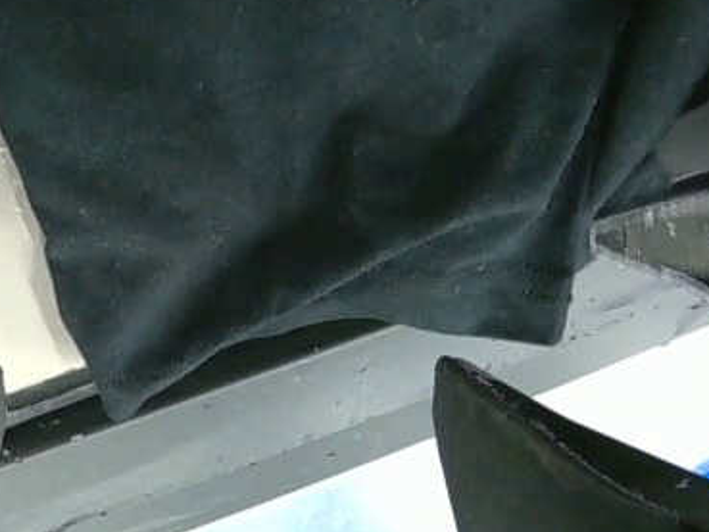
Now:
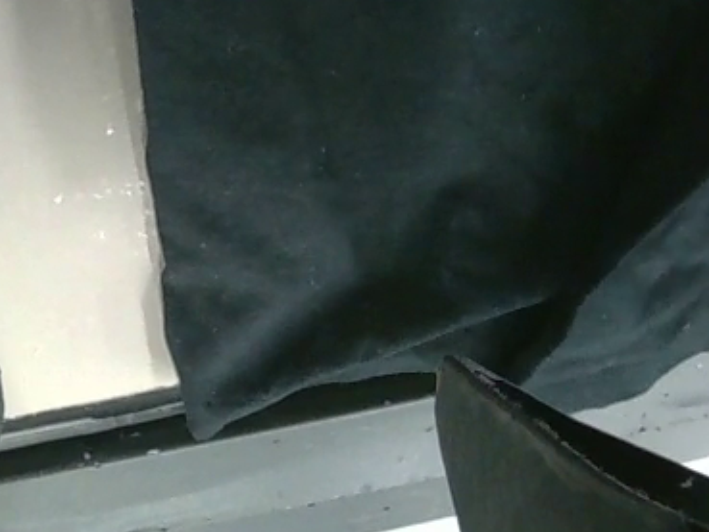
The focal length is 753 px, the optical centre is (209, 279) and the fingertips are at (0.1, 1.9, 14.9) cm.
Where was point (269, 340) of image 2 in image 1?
[175, 305]
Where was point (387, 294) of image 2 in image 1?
[295, 238]
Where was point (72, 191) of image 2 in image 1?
out of view
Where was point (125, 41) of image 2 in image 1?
out of view
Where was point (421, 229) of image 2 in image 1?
[323, 162]
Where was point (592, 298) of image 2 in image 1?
[514, 212]
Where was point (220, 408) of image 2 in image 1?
[133, 385]
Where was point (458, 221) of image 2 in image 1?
[360, 149]
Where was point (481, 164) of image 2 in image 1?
[377, 82]
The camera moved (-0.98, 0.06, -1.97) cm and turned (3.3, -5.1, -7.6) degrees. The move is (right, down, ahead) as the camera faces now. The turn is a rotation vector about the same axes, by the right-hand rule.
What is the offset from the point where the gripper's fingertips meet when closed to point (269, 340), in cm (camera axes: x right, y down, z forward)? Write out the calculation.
In image 1: (175, 305)
Lens distortion: small
Without the rotation = (175, 305) rotated by (-3.3, 5.1, 7.6) degrees = (236, 348)
Disparity in x = 236 - 269 = -33 px
Pixels from centre = 236 - 209 = 27 px
Depth = (focal length × move right - pixels from centre × move ahead) / disparity = (753 × (-0.98) - 27 × (-1.97)) / (-33) = (-737.94 - (-53.19)) / (-33) = -684.75 / (-33) = 20.8 cm
Right of the camera = (x - centre x) × depth / focal length = (269 - 209) × 20.8 / 753 = 1.7 cm
Down from the camera = (y - centre y) × depth / focal length = (340 - 279) × 20.8 / 753 = 1.7 cm
From the fingertips = (right, down, depth) - fingertips = (1.7, 1.7, 20.8) - (0.1, 1.9, 14.9) = (1.6, -0.2, 5.9) cm
Between the fingers? no
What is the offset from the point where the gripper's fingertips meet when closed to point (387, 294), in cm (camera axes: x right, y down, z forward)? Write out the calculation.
In image 1: (295, 238)
Lens distortion: small
Without the rotation = (295, 238) rotated by (-3.3, 5.1, 7.6) degrees = (365, 297)
Disparity in x = 365 - 387 = -22 px
Pixels from centre = 365 - 209 = 156 px
Depth = (focal length × move right - pixels from centre × move ahead) / disparity = (753 × (-0.98) - 156 × (-1.97)) / (-22) = (-737.94 - (-307.32)) / (-22) = -430.62 / (-22) = 19.6 cm
Right of the camera = (x - centre x) × depth / focal length = (387 - 209) × 19.6 / 753 = 4.6 cm
Down from the camera = (y - centre y) × depth / focal length = (294 - 279) × 19.6 / 753 = 0.4 cm
From the fingertips = (right, down, depth) - fingertips = (4.6, 0.4, 19.6) - (0.1, 1.9, 14.9) = (4.5, -1.5, 4.7) cm
Between the fingers? no
